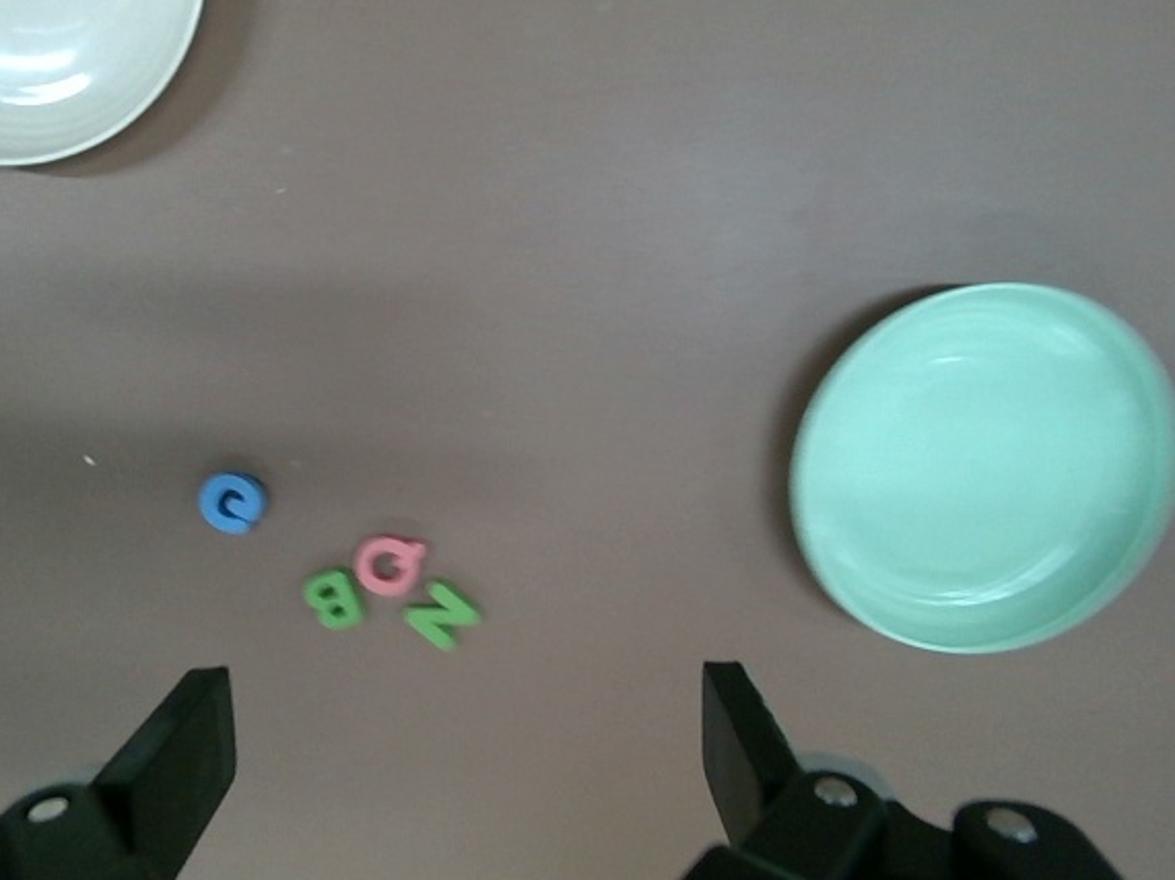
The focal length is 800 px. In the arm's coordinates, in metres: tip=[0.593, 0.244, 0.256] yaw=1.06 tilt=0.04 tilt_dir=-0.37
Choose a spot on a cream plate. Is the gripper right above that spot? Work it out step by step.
Cream plate: at (21, 15)
Going straight down, the gripper lands at: (492, 425)
Error right in the image: about -0.220 m
Error up in the image: about 0.203 m
Image right, in the arm's axes = (cos(yaw), sin(yaw)) = (cos(1.06), sin(1.06)) = (0.489, 0.872)
Image up, in the arm's axes = (-sin(yaw), cos(yaw)) = (-0.872, 0.489)
Move = error right * image right + error up * image up = -0.220 * (0.489, 0.872) + 0.203 * (-0.872, 0.489) = (-0.285, -0.093) m
Goal = tip + move = (0.593, 0.244) + (-0.285, -0.093) = (0.308, 0.151) m
Length of the move = sqrt((-0.285)^2 + (-0.093)^2) = 0.300 m
Lined up (within 0.02 m)? 0.300 >= 0.02, so no
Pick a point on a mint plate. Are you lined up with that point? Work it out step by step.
Mint plate: at (978, 470)
Going straight down, the gripper lands at: (492, 425)
Error right in the image: about 0.264 m
Error up in the image: about -0.029 m
Image right, in the arm's axes = (cos(yaw), sin(yaw)) = (cos(1.06), sin(1.06)) = (0.489, 0.872)
Image up, in the arm's axes = (-sin(yaw), cos(yaw)) = (-0.872, 0.489)
Move = error right * image right + error up * image up = 0.264 * (0.489, 0.872) + (-0.029) * (-0.872, 0.489) = (0.154, 0.216) m
Goal = tip + move = (0.593, 0.244) + (0.154, 0.216) = (0.747, 0.460) m
Length of the move = sqrt(0.154^2 + 0.216^2) = 0.265 m
Lined up (within 0.02 m)? 0.265 >= 0.02, so no
